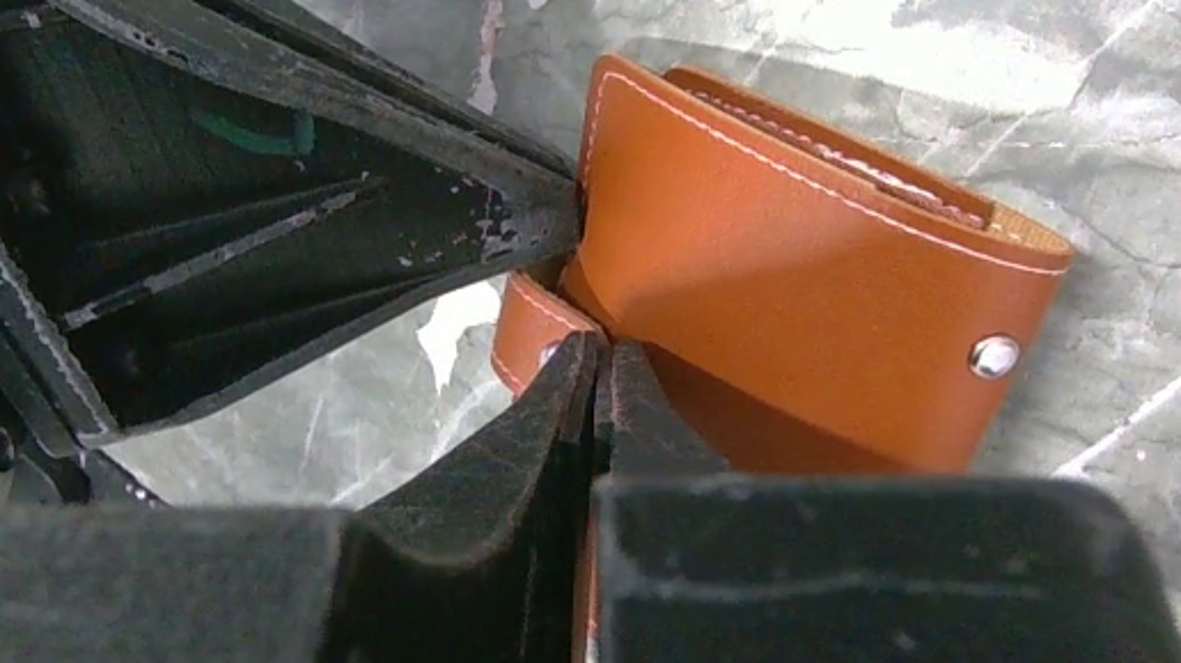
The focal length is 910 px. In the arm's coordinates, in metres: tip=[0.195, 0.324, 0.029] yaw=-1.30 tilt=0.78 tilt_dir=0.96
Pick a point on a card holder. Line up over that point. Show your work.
Card holder: at (808, 290)
Spot straight below the gripper: (631, 340)
Gap right in the image ≈ 0.031 m
Gap up in the image ≈ 0.015 m
Image right, in the arm's axes = (cos(yaw), sin(yaw)) = (cos(-1.30), sin(-1.30)) = (0.267, -0.964)
Image up, in the arm's axes = (-sin(yaw), cos(yaw)) = (0.964, 0.267)
Move = gap right * image right + gap up * image up = 0.031 * (0.267, -0.964) + 0.015 * (0.964, 0.267) = (0.023, -0.026) m
Target = tip + move = (0.195, 0.324) + (0.023, -0.026) = (0.218, 0.298) m
Distance to move = sqrt(0.023^2 + (-0.026)^2) = 0.035 m
Lined up to begin with (within 0.02 m)? 0.035 >= 0.02, so no
